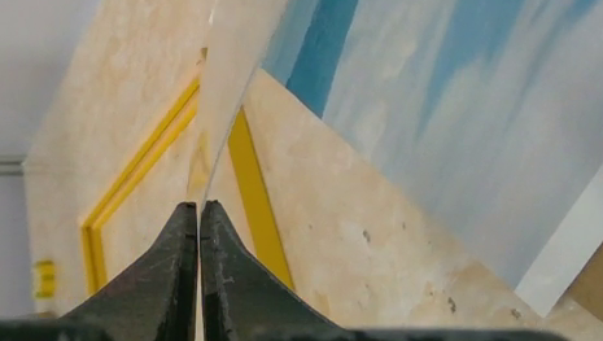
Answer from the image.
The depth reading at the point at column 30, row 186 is 90 cm.
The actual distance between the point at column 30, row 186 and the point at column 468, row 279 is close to 83 cm.
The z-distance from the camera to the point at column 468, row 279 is 26 cm.
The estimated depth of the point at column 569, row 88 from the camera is 22 cm.
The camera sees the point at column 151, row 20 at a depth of 51 cm.
